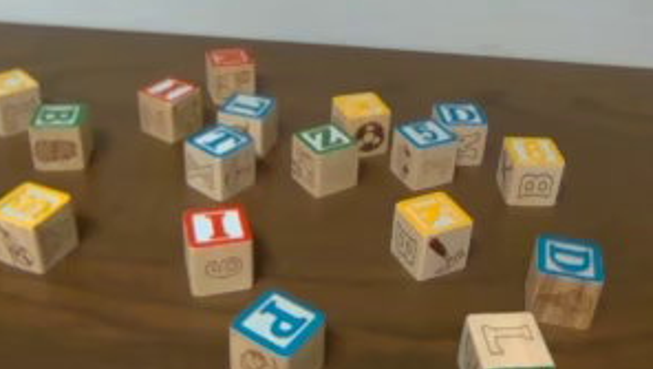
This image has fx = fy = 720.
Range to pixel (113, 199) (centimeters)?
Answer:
41.5 centimeters.
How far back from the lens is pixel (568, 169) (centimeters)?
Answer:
46.7 centimeters.
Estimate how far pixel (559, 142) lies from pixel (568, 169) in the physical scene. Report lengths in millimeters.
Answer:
36 millimeters.
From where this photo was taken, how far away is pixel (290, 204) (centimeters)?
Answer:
42.0 centimeters.
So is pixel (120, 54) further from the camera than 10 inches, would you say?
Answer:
Yes.
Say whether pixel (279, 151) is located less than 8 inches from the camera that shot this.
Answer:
No.
